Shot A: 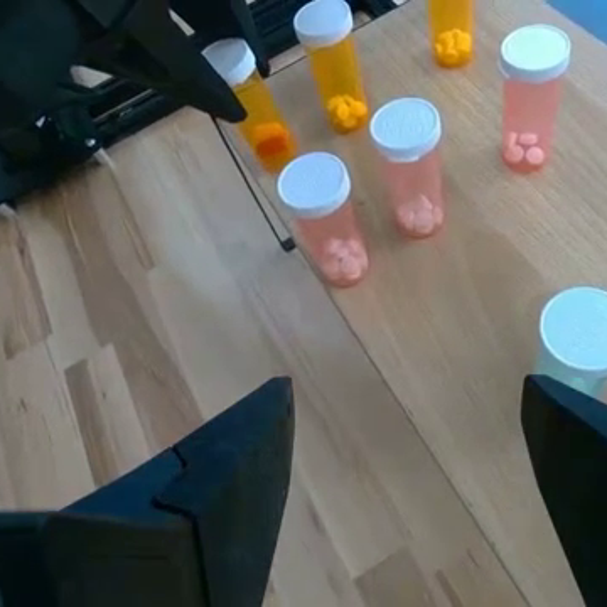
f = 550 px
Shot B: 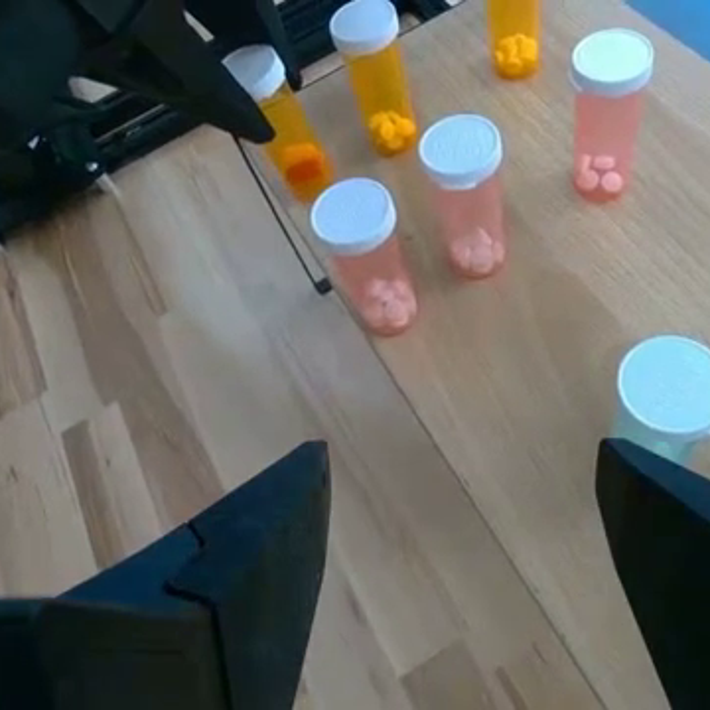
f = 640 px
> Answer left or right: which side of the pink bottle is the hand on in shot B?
left
